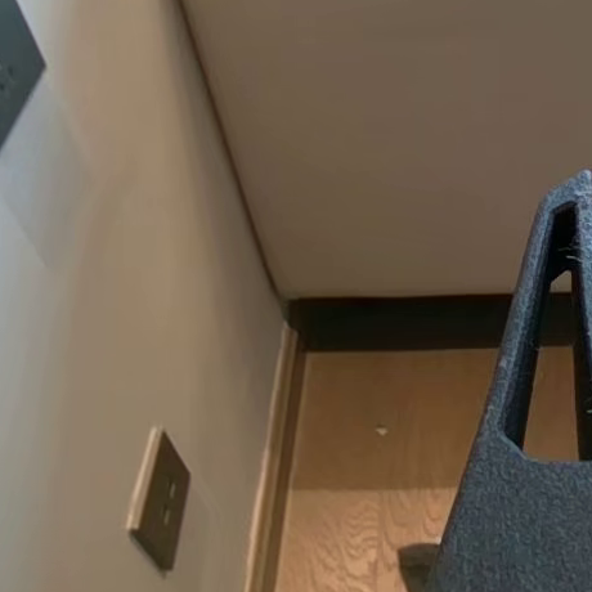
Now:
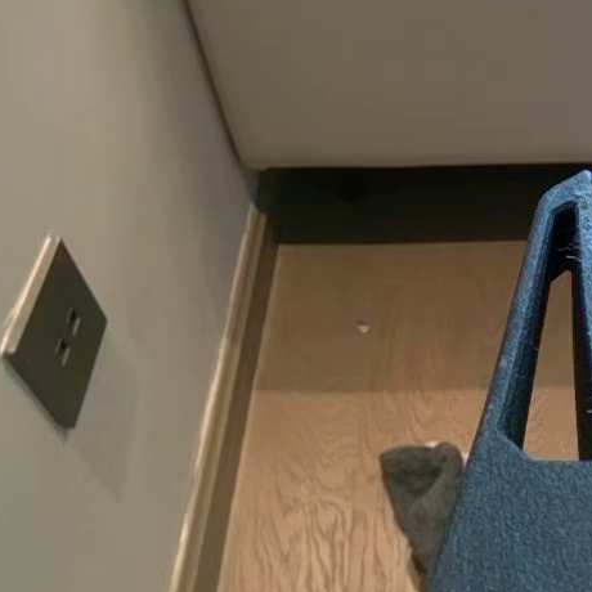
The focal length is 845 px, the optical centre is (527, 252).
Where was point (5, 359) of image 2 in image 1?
[130, 533]
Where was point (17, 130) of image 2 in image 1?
[137, 361]
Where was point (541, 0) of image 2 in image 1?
[531, 180]
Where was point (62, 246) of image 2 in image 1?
[164, 433]
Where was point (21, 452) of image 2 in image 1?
out of view
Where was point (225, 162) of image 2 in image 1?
[266, 299]
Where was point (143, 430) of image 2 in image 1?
[212, 550]
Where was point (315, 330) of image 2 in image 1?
[341, 432]
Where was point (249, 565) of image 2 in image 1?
out of view
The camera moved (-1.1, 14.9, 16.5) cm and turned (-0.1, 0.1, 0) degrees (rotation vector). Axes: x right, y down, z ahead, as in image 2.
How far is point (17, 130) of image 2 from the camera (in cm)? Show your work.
Same point in image 1: (137, 361)
Lens distortion: small
Corrected for the turn = (137, 361) rotated by (0.1, -0.1, 0) degrees = (135, 360)
Disparity in y = 360 − 130 = 230 px
Pixels from centre = 360 − 252 = 108 px
Depth = (focal length × move down − pixels from centre × move ahead) / disparity = (845 × 14.9 − 108 × 16.5) / 230 = (12590.5 − 1782) / 230 = 10808.5 / 230 = 47.0 cm
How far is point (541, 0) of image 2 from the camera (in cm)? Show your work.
Same point in image 1: (531, 180)
Lens distortion: small
Corrected for the turn = (531, 180) rotated by (0.1, -0.1, 0) degrees = (530, 179)
Disparity in y = 179 − 0 = 179 px
Pixels from centre = 179 − 252 = -73 px
Depth = (focal length × move down − pixels from centre × move ahead) / disparity = (845 × 14.9 − (-73) × 16.5) / 179 = (12590.5 − (-1204.5)) / 179 = 13795 / 179 = 77.1 cm
